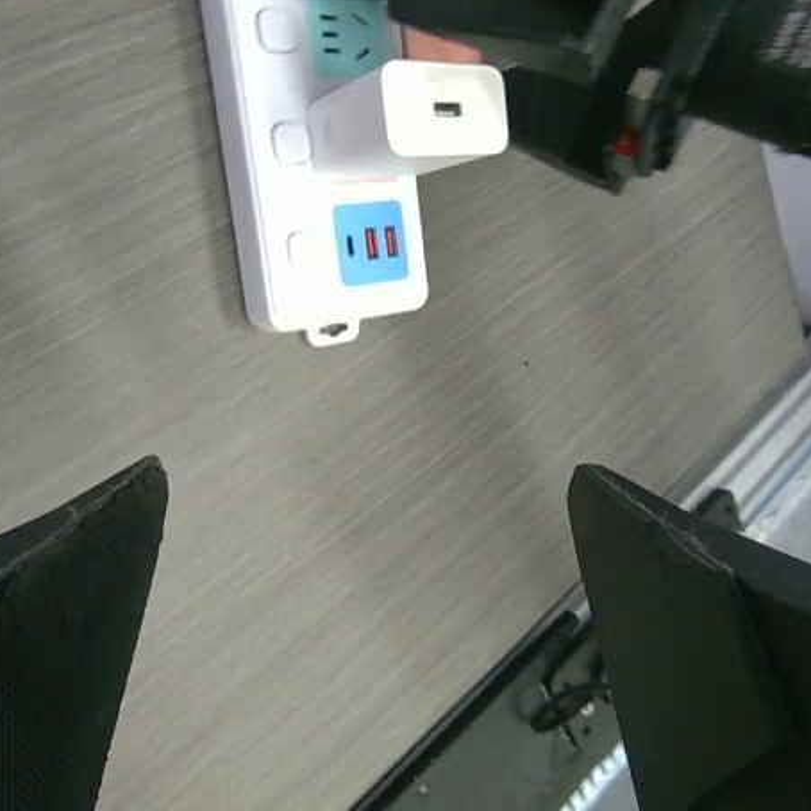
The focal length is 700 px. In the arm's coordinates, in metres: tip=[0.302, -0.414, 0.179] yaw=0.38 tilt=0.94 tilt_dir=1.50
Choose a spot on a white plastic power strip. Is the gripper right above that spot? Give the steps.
White plastic power strip: pixel (329, 252)
Spot straight below the gripper: (174, 408)
Offset right in the picture ≈ 0.056 m
Offset up in the picture ≈ 0.064 m
Picture right, in the arm's axes = (cos(yaw), sin(yaw)) = (cos(0.38), sin(0.38)) = (0.929, 0.371)
Picture up, in the arm's axes = (-sin(yaw), cos(yaw)) = (-0.371, 0.929)
Move = offset right * picture right + offset up * picture up = 0.056 * (0.929, 0.371) + 0.064 * (-0.371, 0.929) = (0.028, 0.080) m
New position = tip + move = (0.302, -0.414) + (0.028, 0.080) = (0.330, -0.334) m
Length of the move = sqrt(0.028^2 + 0.080^2) = 0.085 m
Lined up (within 0.02 m)? 0.085 >= 0.02, so no
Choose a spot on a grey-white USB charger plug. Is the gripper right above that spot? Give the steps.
Grey-white USB charger plug: pixel (409, 118)
Spot straight below the gripper: (174, 408)
Offset right in the picture ≈ 0.057 m
Offset up in the picture ≈ 0.103 m
Picture right, in the arm's axes = (cos(yaw), sin(yaw)) = (cos(0.38), sin(0.38)) = (0.929, 0.371)
Picture up, in the arm's axes = (-sin(yaw), cos(yaw)) = (-0.371, 0.929)
Move = offset right * picture right + offset up * picture up = 0.057 * (0.929, 0.371) + 0.103 * (-0.371, 0.929) = (0.015, 0.117) m
New position = tip + move = (0.302, -0.414) + (0.015, 0.117) = (0.317, -0.297) m
Length of the move = sqrt(0.015^2 + 0.117^2) = 0.118 m
Lined up (within 0.02 m)? 0.118 >= 0.02, so no
